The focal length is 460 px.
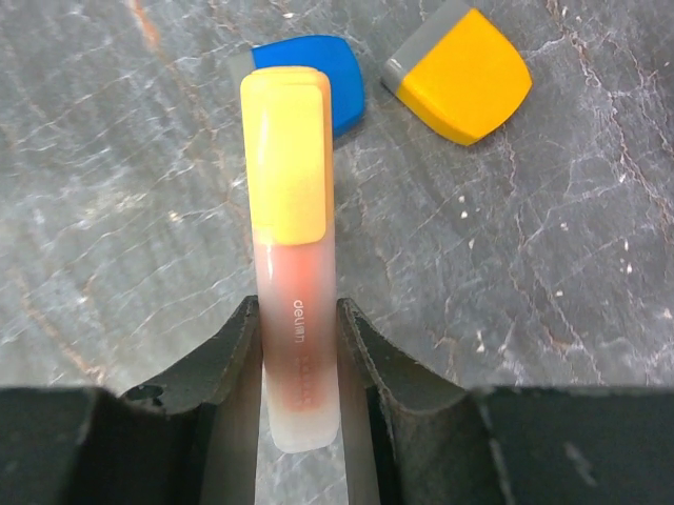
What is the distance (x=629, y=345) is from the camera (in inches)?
8.35

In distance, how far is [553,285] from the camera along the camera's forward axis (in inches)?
8.31

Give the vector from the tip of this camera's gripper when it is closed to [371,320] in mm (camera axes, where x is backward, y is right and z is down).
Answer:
(-60, 27, 14)

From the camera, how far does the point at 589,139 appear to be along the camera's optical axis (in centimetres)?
21.2

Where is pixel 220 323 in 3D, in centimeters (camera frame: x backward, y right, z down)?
(-20.7, -5.4, 3.3)

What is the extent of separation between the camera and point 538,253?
211 mm

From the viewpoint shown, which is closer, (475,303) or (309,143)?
(309,143)

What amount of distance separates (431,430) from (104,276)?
7.79 inches

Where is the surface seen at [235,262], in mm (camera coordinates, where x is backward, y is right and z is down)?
(-207, -47, 5)

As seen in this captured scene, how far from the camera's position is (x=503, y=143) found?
21.1 centimetres

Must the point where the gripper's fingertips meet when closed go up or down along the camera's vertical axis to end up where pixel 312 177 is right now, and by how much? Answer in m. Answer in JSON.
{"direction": "up", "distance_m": 0.037}

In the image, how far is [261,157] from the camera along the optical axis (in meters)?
0.12

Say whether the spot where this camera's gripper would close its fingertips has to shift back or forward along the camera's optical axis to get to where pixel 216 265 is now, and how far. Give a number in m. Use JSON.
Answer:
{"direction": "forward", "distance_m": 0.058}

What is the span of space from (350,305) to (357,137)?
102mm

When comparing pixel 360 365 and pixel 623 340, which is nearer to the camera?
pixel 360 365

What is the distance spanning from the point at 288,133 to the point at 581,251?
0.16 metres

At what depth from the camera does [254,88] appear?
111mm

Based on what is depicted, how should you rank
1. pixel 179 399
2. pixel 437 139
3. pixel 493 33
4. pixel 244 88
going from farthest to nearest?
pixel 437 139, pixel 493 33, pixel 244 88, pixel 179 399

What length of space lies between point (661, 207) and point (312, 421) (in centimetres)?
18.4

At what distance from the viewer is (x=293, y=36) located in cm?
20.8

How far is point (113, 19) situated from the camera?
206 millimetres

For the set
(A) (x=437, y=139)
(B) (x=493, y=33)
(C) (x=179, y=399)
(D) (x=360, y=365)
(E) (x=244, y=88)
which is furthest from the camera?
(A) (x=437, y=139)

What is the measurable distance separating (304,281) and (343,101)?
0.10 meters

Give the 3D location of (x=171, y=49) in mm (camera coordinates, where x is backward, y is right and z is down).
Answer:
(-206, -77, -94)

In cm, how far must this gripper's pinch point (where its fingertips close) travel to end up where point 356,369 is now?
6.3

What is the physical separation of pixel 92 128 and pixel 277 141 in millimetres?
139

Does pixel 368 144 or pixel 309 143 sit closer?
pixel 309 143
